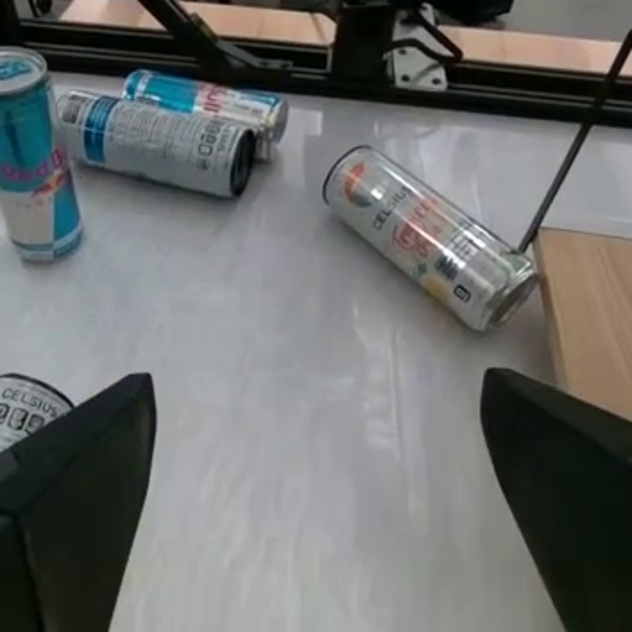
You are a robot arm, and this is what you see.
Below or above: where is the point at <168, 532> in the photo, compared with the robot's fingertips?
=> below
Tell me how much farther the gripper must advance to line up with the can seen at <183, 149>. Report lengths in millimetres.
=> approximately 352 millimetres
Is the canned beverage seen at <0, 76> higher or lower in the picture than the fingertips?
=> higher
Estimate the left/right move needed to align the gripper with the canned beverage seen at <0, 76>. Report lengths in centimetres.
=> left by 16.0 centimetres
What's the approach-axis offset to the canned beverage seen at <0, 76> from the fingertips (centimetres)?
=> approximately 25.7 centimetres
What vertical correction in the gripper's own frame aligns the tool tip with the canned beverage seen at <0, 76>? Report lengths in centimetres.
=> up by 6.3 centimetres
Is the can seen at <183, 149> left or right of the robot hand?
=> left
